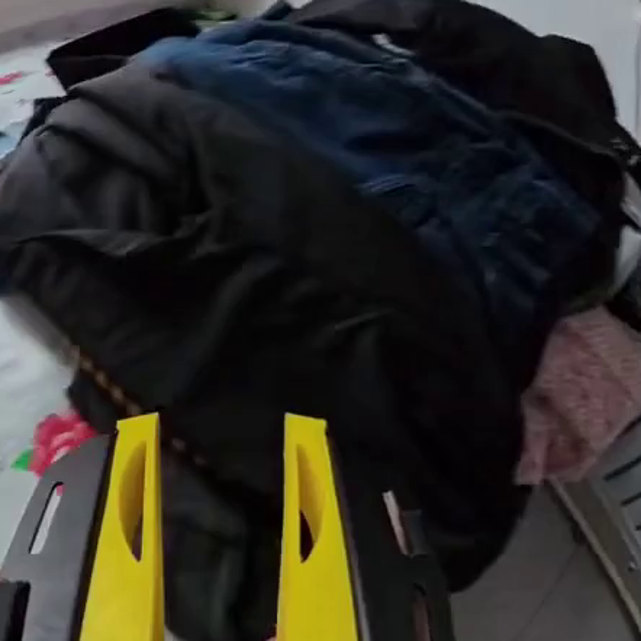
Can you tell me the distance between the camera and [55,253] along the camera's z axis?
1.013 feet

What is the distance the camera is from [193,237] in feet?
1.011

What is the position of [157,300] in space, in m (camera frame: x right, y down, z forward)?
(-0.120, -0.018, 0.293)

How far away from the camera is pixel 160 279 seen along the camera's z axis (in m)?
0.294

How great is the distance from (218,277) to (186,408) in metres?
0.099

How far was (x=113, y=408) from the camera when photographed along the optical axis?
0.272 meters

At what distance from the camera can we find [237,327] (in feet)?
0.925

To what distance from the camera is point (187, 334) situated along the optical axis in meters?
0.283

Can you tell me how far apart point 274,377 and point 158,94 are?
1.001 ft

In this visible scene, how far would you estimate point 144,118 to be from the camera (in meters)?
0.356

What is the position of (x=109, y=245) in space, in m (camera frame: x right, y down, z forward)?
(-0.158, -0.065, 0.291)

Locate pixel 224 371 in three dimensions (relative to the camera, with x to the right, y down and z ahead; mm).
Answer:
(-66, 34, 274)

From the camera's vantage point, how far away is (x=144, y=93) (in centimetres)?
36.7

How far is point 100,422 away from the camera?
26.8 cm
